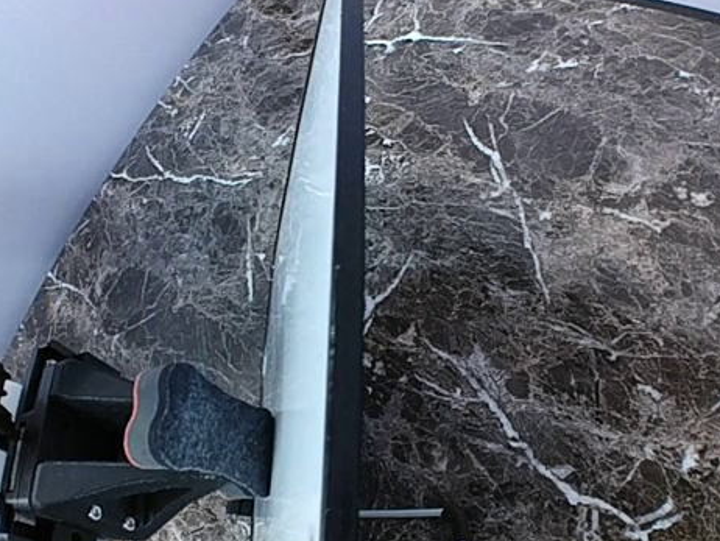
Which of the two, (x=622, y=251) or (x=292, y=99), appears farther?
(x=292, y=99)

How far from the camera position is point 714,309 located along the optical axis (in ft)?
0.885

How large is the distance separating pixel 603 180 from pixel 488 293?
11.3cm

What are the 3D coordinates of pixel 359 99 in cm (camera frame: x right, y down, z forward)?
(0.0, -3.8, 11.4)

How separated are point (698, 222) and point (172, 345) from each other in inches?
17.15

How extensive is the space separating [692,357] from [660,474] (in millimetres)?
69

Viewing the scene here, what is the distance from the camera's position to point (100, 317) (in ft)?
1.765

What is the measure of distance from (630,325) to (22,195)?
2.332 ft

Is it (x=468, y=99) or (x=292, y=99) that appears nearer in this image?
(x=468, y=99)

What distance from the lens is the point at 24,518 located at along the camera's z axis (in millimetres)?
182

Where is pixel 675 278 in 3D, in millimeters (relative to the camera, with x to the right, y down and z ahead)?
(194, 3, 289)

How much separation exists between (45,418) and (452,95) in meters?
0.381

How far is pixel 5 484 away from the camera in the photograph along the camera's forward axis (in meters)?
0.178

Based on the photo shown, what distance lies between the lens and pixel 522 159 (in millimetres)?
374

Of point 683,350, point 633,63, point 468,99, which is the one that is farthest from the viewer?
point 468,99

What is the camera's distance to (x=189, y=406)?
17.8cm

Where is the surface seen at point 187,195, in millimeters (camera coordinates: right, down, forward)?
(-183, -81, 547)

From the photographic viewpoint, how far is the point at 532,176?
1.196 feet

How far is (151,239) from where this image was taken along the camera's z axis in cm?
54.7

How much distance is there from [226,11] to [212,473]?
76.3 centimetres

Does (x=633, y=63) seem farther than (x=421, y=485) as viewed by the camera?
Yes

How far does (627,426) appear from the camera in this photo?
0.269 metres

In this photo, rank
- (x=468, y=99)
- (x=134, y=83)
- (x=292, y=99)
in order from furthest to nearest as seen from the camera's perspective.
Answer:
(x=134, y=83) > (x=292, y=99) > (x=468, y=99)
